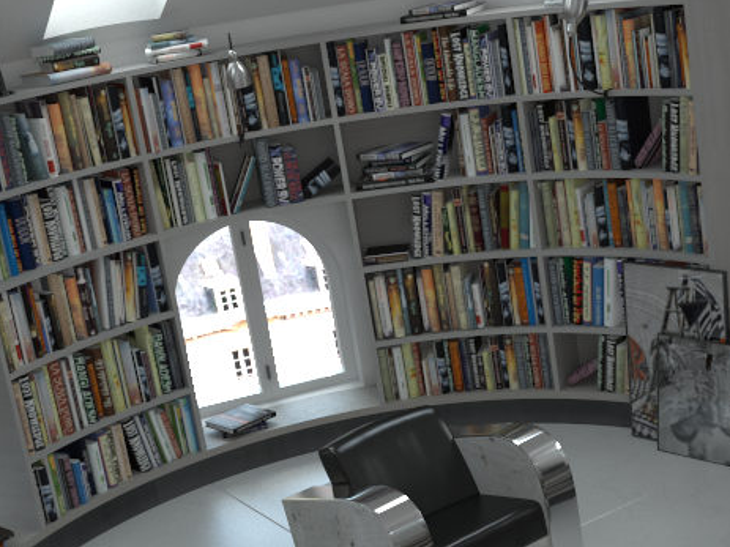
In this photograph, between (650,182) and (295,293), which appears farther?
(295,293)

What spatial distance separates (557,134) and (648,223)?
61cm

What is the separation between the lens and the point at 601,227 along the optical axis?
259 inches

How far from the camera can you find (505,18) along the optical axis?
6.46 metres

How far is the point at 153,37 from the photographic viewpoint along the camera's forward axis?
259 inches

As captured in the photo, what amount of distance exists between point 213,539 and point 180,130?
6.26ft

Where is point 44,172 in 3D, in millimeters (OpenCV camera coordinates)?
(-1411, -447, 6285)

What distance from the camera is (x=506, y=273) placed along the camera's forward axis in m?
6.88

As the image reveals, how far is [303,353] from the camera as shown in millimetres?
34380

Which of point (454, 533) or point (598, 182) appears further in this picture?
point (598, 182)

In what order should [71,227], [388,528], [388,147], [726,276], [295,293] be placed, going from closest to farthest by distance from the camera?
[388,528] < [726,276] < [71,227] < [388,147] < [295,293]

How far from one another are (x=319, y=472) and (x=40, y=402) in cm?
139

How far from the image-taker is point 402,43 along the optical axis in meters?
6.68

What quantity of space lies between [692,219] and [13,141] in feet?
9.87

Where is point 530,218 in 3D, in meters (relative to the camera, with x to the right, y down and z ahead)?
(0.81, -0.27, 6.76)

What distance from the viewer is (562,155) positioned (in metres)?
6.59

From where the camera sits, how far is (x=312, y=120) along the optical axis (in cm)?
678

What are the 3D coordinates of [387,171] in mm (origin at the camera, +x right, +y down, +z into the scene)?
(111, -504, 6883)

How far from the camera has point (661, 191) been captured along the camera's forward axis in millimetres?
6311

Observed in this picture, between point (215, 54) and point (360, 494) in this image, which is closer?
point (360, 494)

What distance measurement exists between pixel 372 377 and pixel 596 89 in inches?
80.6

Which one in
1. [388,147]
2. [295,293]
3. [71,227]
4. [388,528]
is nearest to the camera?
[388,528]

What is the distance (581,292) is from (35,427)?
261cm
